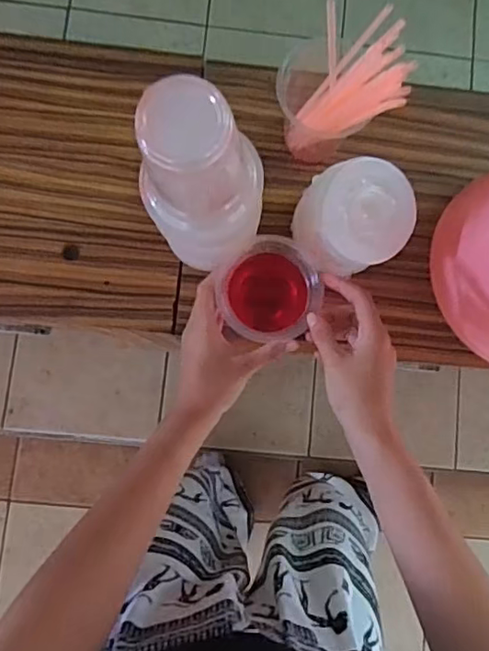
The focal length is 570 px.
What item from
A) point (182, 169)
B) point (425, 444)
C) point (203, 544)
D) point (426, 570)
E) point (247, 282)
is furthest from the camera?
point (425, 444)

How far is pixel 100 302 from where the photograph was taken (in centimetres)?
58.8

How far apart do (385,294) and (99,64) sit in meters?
0.392

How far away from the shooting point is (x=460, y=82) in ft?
4.171

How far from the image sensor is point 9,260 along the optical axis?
0.585 meters

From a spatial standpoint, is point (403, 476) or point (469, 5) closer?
point (403, 476)

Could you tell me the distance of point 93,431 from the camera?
120.7cm

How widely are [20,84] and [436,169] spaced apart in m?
0.455

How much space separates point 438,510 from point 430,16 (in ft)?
4.000

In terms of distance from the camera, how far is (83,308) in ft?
1.937

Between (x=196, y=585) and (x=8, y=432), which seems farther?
(x=8, y=432)

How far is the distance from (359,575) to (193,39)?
45.06 inches

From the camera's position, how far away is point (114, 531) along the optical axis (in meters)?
0.405

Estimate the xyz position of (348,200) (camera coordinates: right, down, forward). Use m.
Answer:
(0.090, -0.108, 0.484)

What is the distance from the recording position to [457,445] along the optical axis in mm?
1196

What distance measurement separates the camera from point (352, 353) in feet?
1.432

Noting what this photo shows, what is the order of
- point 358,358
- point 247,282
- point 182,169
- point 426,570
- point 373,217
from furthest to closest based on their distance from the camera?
point 247,282 → point 373,217 → point 358,358 → point 426,570 → point 182,169

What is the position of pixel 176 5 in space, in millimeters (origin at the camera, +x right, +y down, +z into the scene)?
(-155, -734, 1278)

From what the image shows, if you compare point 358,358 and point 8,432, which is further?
point 8,432

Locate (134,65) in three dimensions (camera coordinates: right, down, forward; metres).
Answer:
(-0.117, -0.279, 0.604)

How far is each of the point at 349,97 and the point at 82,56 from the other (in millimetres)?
311

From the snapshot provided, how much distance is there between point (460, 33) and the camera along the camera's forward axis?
4.124 ft

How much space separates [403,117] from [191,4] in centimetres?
91.6
